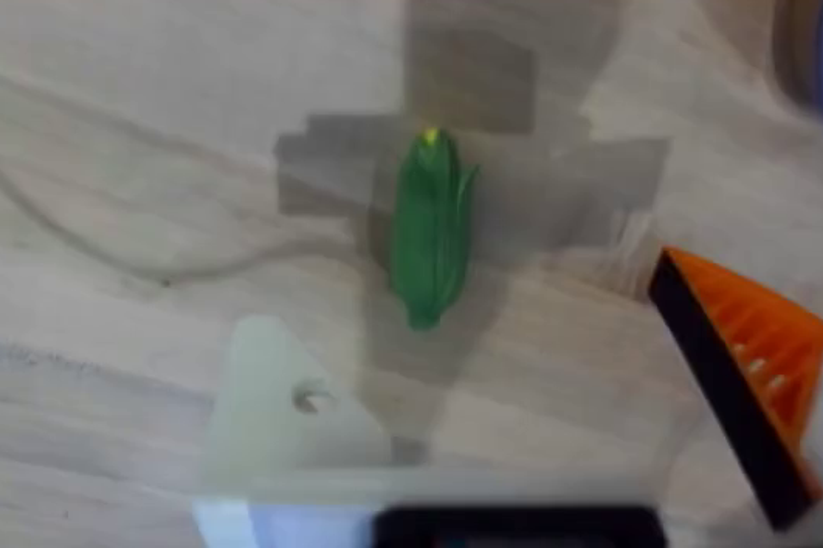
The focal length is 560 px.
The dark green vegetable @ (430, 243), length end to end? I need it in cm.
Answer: Around 8.9 cm, longest side.
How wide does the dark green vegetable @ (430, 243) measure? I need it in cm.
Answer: Around 3.6 cm across.
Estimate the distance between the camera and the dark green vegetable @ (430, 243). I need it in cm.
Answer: The depth is 24.5 cm.
